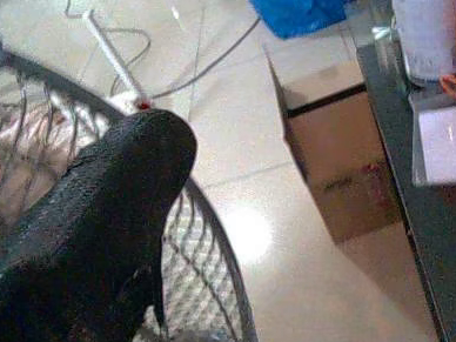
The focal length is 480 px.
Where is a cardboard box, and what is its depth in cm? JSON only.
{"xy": [333, 139], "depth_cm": 90.9}
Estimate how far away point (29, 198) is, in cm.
22.4
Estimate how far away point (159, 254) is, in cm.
8.4
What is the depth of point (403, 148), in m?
0.442
